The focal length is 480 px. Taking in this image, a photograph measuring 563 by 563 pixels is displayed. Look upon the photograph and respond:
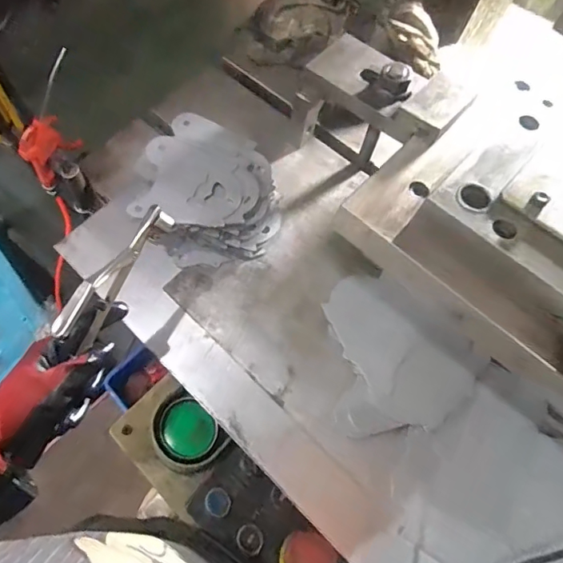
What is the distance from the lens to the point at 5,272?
131.7cm

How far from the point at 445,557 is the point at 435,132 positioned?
1.412ft

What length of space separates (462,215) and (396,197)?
78 mm

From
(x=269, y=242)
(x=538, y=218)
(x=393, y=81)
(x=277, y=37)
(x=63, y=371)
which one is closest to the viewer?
(x=63, y=371)

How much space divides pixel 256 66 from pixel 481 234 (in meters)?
0.492

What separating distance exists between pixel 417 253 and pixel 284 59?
0.448 m

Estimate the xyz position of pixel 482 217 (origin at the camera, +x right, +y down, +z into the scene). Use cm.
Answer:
(17.3, -6.1, 45.4)

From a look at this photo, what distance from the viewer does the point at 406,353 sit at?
591mm

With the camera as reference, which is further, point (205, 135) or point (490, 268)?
point (205, 135)

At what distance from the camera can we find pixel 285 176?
0.677 metres

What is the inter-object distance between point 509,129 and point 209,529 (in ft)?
1.766

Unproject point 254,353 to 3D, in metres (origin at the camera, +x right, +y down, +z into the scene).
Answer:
(-0.036, 0.083, 0.588)

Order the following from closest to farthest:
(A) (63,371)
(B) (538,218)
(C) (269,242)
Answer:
(A) (63,371), (B) (538,218), (C) (269,242)

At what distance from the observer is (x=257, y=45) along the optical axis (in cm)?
75.6

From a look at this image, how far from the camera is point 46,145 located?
593 mm

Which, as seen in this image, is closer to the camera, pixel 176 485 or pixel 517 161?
pixel 517 161

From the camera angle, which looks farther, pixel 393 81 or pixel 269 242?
pixel 269 242

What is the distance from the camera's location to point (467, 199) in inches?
18.15

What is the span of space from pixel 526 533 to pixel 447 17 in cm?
72.1

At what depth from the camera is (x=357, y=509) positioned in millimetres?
542

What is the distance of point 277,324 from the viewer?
60.4 cm

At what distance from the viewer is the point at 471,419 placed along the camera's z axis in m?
0.576

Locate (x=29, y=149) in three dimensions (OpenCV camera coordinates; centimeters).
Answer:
(-33.8, -17.7, 57.6)
